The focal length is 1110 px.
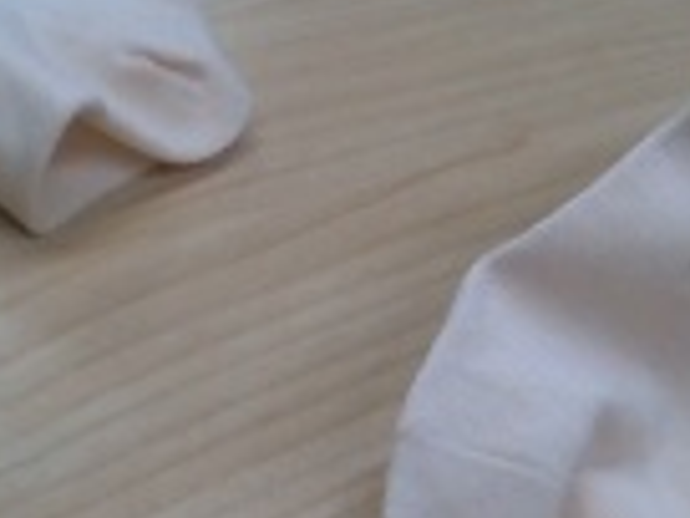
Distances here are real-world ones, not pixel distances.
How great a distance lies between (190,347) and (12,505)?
1.82 inches

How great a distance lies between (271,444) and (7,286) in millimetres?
57

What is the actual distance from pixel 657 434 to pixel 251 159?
107 mm

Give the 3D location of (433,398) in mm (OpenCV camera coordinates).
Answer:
(13, 21, 160)

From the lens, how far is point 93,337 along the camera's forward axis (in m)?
0.19

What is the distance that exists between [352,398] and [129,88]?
82mm

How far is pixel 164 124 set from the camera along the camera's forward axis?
0.23 meters

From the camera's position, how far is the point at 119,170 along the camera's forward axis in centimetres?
22.2

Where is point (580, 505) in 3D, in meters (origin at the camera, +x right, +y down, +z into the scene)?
(0.037, 0.039, 0.174)

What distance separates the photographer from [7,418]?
0.566ft

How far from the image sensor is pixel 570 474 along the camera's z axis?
16.4 centimetres

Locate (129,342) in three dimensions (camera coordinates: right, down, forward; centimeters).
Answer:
(-3.8, 1.5, 19.2)

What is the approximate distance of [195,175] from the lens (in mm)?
236

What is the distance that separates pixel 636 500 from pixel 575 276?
3.8cm

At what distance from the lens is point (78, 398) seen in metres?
0.18

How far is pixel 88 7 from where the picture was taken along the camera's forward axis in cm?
23.6

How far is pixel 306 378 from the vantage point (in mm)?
195

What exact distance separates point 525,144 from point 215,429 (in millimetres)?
129
